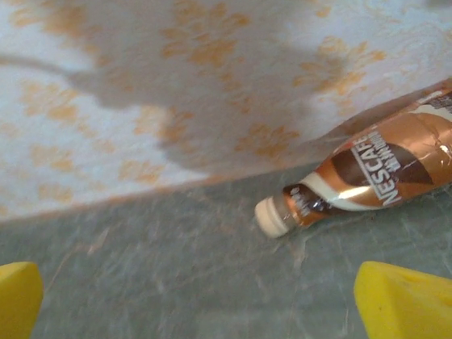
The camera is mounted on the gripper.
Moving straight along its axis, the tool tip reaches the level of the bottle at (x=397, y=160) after 11.4 cm.
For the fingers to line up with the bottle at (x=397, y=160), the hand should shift 13.0 cm right.
